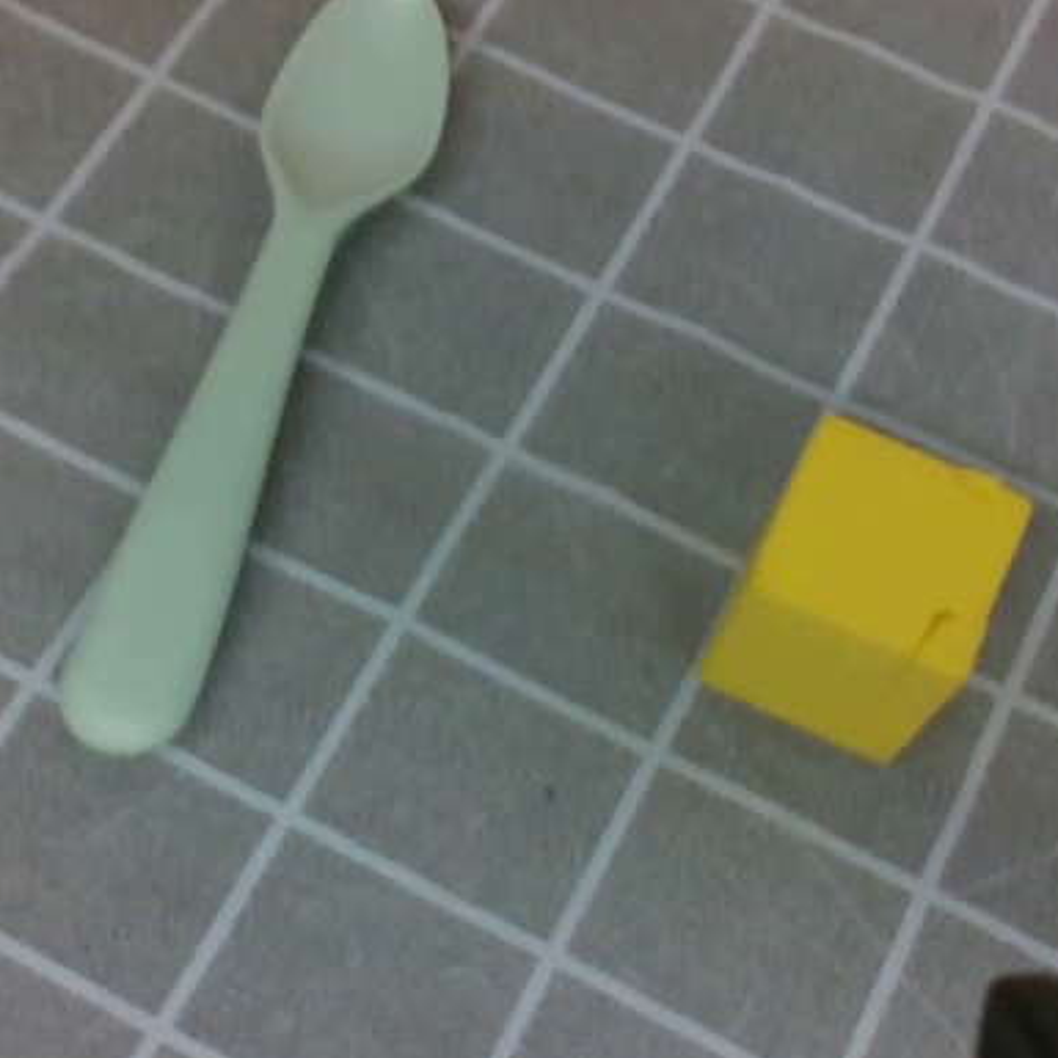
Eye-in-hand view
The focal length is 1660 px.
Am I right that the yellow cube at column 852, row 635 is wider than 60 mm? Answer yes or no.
No.
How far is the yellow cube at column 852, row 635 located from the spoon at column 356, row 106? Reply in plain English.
My estimate is 143 mm.
